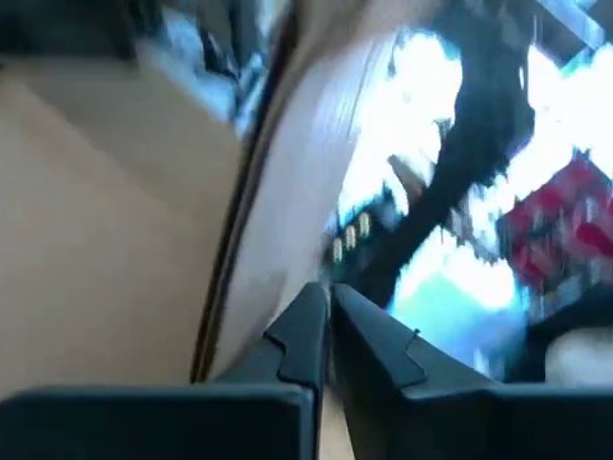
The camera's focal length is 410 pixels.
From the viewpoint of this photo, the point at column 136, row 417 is three centimetres away.
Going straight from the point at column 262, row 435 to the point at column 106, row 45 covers twenty-two centimetres.
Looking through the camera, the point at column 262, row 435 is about three centimetres away.
